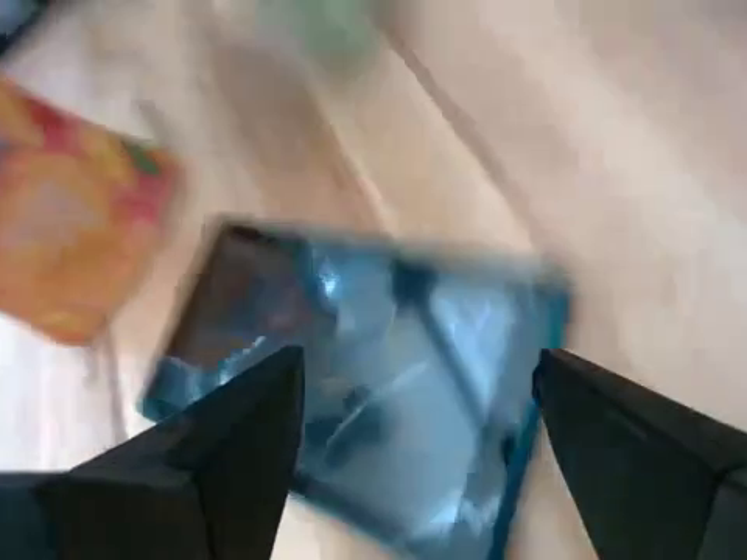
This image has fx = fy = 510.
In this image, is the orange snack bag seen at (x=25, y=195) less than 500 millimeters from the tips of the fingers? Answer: yes
